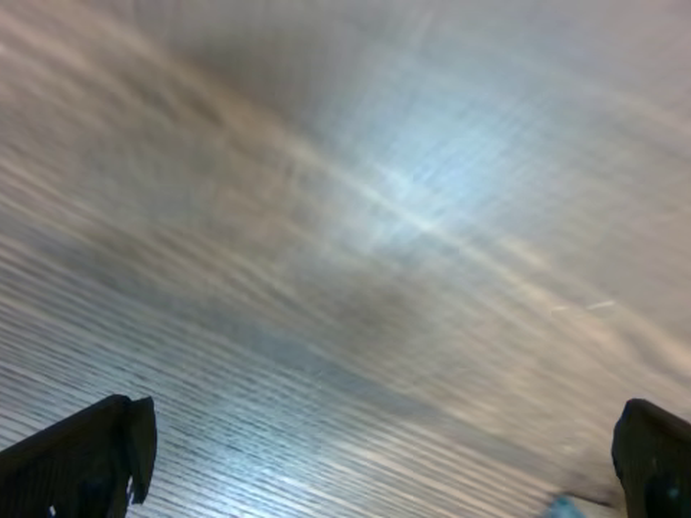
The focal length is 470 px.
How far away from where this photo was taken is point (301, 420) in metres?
0.186

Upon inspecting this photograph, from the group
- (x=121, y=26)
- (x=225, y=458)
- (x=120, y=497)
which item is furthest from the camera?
(x=225, y=458)

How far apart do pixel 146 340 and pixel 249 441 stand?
5.6 centimetres

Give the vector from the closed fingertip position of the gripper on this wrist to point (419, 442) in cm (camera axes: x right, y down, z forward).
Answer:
(2.7, 4.3, 9.8)

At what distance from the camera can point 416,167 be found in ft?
0.578

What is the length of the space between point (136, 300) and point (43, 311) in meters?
0.031

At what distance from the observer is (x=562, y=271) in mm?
189

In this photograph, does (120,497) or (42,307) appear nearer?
(120,497)

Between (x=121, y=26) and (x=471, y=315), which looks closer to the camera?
(x=121, y=26)

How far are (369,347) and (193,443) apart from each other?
0.253 ft

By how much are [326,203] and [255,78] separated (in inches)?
1.97

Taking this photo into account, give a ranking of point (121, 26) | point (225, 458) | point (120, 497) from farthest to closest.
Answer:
point (225, 458)
point (121, 26)
point (120, 497)

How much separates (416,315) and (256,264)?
0.065 metres

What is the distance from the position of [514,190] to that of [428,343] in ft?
0.229

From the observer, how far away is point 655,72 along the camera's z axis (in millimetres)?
181

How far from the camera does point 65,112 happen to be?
16.1cm

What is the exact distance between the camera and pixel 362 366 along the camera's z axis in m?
0.185

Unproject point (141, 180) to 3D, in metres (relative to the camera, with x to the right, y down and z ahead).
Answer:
(-0.071, -0.027, 0.166)

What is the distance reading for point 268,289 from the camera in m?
0.177

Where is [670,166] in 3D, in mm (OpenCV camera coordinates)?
(136, -39, 187)

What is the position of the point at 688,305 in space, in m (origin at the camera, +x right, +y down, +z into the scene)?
(0.152, 0.021, 0.198)

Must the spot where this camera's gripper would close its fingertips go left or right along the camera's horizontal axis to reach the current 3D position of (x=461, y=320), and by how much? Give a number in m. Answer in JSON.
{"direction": "right", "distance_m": 0.043}

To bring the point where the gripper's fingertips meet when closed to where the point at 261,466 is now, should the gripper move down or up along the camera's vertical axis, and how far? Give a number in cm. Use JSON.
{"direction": "down", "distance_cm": 4.9}

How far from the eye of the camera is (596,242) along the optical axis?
189 mm

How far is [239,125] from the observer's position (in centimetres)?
16.7

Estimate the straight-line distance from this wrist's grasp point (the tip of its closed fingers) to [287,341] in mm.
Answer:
89

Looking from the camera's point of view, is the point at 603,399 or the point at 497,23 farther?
the point at 603,399
